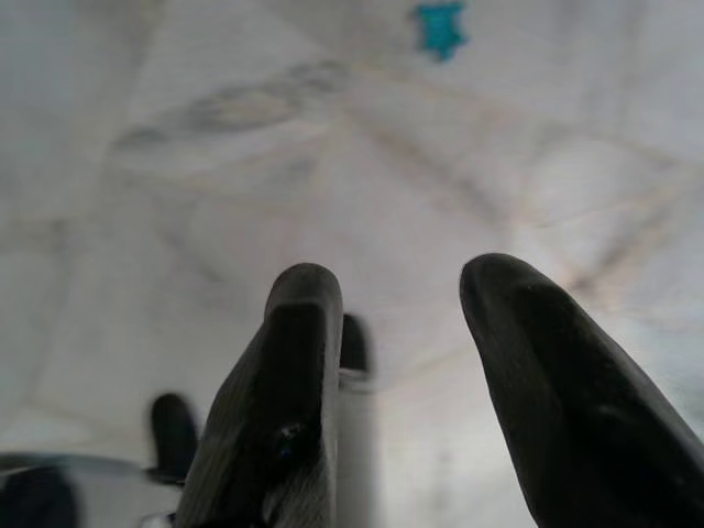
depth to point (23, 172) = 84.2 centimeters
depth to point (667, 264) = 62.8 centimeters
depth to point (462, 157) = 64.8 centimeters
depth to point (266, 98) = 69.2 centimeters
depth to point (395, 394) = 63.0 centimeters
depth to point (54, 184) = 83.0 centimeters
